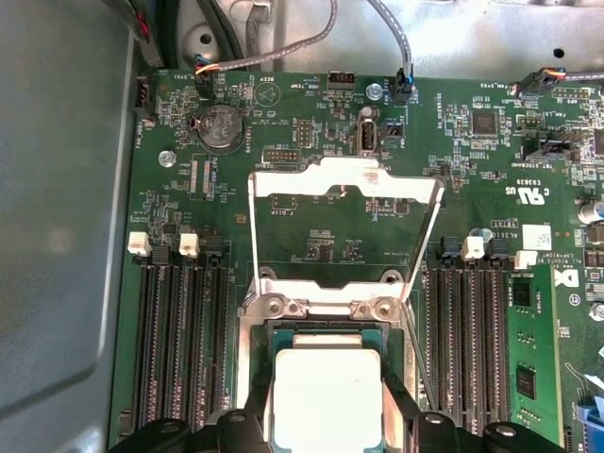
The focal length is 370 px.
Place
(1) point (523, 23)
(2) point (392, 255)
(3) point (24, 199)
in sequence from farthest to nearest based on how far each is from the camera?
(1) point (523, 23) > (2) point (392, 255) > (3) point (24, 199)

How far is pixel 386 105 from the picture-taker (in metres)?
0.17

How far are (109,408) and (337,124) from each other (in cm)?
16.0

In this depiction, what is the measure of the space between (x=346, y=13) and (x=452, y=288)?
0.493 feet

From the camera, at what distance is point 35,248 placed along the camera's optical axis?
112 millimetres

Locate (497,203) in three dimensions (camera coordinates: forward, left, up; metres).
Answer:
(0.170, -0.089, 0.013)

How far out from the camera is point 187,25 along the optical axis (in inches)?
7.70

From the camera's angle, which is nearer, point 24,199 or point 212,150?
point 24,199

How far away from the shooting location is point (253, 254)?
0.15 meters

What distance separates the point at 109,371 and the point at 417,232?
0.479 feet

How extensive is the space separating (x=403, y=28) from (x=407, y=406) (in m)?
0.18

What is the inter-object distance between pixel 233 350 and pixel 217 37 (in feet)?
0.51

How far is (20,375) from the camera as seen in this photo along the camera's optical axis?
10.8 centimetres

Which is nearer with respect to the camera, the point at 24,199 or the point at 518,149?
the point at 24,199

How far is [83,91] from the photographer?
0.14 m

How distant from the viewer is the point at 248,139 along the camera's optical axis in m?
0.17

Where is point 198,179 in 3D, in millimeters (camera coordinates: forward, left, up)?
(169, 47, 23)

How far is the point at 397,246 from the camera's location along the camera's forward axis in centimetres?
16.7

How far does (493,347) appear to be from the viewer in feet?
0.52

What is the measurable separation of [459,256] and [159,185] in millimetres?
135

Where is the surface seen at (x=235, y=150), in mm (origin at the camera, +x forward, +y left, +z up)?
(171, 31, 37)

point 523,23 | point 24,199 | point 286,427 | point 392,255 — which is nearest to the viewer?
point 24,199

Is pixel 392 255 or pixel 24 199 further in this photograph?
pixel 392 255
